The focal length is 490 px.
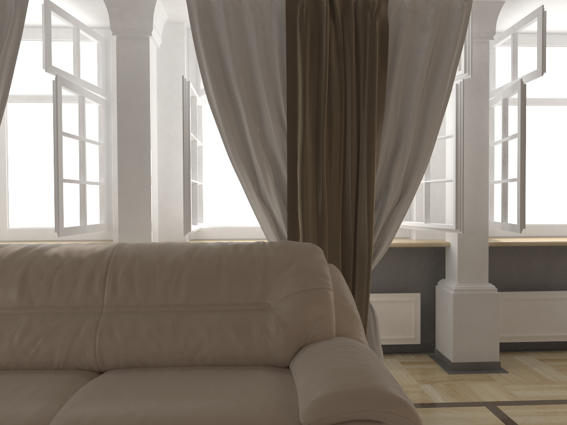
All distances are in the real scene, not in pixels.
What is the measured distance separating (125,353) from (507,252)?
2.77 meters

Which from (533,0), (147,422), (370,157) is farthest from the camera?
(533,0)

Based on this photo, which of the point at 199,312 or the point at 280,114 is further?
the point at 280,114

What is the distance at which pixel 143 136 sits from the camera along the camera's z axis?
3.00 m

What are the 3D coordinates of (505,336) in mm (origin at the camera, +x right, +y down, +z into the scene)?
(1533, 859, 3394)

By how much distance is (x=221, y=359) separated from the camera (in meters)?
1.83

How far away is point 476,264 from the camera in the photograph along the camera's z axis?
10.2 ft

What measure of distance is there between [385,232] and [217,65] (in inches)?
51.3

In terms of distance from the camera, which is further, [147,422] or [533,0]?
[533,0]

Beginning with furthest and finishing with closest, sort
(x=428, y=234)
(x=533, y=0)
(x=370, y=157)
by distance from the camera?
(x=428, y=234) → (x=533, y=0) → (x=370, y=157)

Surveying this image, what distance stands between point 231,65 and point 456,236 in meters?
1.74

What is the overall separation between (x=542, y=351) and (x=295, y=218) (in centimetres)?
218

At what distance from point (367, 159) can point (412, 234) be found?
3.75ft

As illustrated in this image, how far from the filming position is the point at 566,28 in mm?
3503

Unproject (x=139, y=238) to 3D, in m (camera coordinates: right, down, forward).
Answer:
(-0.88, 0.16, 3.01)

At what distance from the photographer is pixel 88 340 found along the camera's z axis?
180 centimetres

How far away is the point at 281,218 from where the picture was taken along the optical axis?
8.76 ft

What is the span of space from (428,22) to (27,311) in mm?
2420

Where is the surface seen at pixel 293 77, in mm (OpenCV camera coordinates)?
(55, -721, 2617)

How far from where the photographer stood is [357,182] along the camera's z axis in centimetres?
268

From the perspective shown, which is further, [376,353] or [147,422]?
[376,353]

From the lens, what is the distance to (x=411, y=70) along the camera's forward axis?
2.73 m

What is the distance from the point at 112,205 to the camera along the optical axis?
3465mm
